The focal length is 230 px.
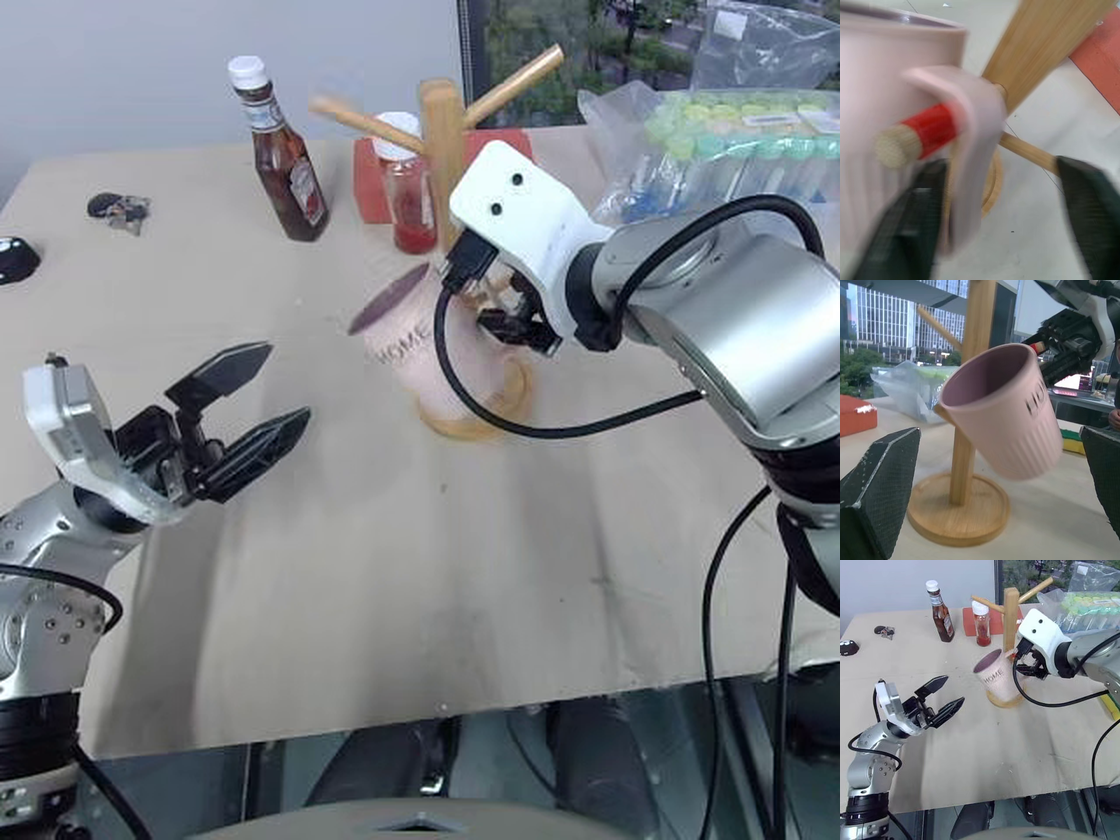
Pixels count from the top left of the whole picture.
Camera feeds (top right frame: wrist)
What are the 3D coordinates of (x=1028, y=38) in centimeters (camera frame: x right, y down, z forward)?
(1.9, -4.0, 9.0)

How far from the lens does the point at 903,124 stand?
0.206ft

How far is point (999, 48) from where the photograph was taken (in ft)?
0.332

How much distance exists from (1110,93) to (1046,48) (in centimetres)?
32.3

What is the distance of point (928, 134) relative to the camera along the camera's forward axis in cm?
6.2

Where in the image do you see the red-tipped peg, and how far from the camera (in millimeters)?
(920, 134), 62 millimeters

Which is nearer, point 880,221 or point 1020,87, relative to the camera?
point 880,221

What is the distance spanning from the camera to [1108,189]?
0.234 feet

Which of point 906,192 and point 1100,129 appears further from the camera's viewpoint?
point 1100,129

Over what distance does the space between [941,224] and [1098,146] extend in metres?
0.319

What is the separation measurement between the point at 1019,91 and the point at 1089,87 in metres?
0.307

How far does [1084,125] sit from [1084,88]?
6.6 cm

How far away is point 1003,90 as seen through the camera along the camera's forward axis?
11.3 cm

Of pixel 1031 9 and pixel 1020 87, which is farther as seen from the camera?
pixel 1020 87

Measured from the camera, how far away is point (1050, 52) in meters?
0.093

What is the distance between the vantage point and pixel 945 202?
86mm

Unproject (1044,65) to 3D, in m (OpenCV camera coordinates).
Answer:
(0.028, -0.032, 0.099)

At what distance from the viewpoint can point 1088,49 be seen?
34.9 cm
